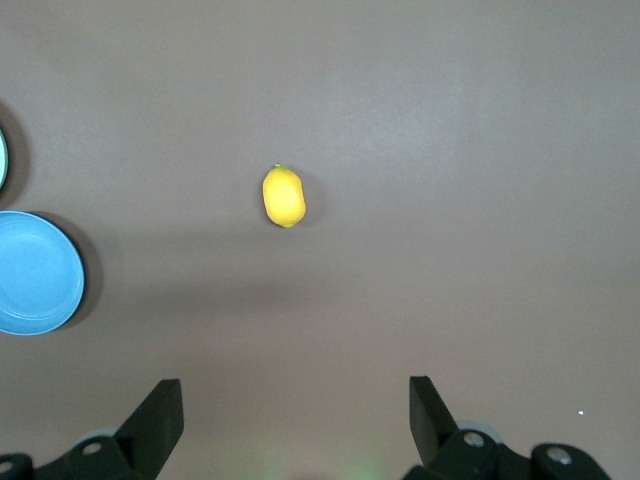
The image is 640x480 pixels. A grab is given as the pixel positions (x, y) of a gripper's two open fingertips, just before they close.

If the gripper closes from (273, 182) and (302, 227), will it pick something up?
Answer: No

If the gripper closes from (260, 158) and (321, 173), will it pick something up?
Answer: No

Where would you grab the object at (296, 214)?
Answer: [[258, 198], [311, 194]]

